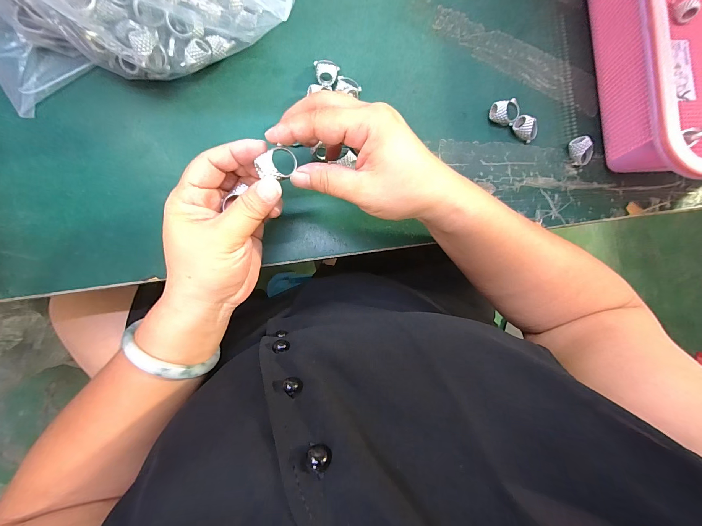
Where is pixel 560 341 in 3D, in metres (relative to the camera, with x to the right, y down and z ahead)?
(0.176, 0.066, 0.250)

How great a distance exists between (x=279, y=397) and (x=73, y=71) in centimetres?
35.5

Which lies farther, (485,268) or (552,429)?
(485,268)

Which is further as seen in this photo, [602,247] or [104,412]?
[602,247]

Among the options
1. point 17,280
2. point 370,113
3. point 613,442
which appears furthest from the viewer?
point 17,280

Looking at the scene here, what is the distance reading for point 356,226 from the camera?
294mm

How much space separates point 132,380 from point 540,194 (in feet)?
1.304

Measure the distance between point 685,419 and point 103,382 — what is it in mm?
352

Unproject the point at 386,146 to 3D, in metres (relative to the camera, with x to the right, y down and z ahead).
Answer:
(0.021, -0.071, 0.182)

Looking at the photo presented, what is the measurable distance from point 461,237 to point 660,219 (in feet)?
4.876

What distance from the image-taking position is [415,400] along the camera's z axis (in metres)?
0.165

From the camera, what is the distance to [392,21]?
0.310m

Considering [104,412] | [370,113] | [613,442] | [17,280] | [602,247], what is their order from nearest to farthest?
[613,442] → [370,113] → [104,412] → [17,280] → [602,247]

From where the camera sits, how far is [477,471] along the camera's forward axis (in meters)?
0.136

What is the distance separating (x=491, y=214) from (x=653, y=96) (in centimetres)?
17.2

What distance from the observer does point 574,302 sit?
0.795ft

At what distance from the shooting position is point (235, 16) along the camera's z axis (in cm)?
26.3

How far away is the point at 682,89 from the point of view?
318 millimetres

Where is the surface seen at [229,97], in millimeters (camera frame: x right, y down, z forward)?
(-119, -163, 293)

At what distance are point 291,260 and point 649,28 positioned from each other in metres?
0.353

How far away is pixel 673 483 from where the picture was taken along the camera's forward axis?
12.1cm

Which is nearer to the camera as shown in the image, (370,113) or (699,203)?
(370,113)

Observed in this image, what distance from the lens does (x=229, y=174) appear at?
8.74 inches
